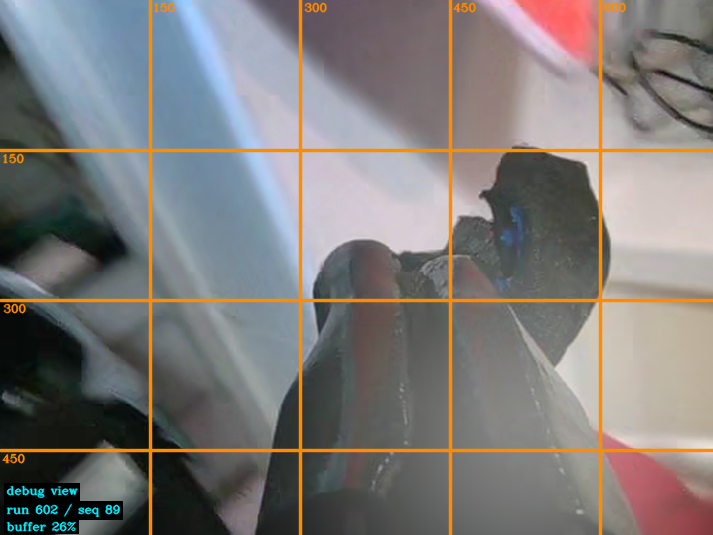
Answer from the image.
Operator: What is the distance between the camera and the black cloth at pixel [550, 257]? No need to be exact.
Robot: 11 cm.
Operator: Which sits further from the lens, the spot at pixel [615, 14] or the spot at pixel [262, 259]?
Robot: The spot at pixel [615, 14].
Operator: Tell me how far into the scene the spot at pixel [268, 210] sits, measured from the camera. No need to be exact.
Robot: 28 cm.
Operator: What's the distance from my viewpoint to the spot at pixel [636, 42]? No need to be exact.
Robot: 50 cm.
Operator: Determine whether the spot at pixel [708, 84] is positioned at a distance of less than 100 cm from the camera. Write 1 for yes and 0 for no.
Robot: 1
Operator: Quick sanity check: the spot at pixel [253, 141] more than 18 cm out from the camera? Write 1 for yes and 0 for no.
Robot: 1
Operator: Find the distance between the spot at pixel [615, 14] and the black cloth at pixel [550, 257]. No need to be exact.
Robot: 47 cm.
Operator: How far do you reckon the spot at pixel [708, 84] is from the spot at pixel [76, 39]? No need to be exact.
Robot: 56 cm.
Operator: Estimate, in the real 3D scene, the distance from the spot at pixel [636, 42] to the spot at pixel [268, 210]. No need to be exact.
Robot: 42 cm.
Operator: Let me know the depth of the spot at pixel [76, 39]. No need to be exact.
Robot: 30 cm.
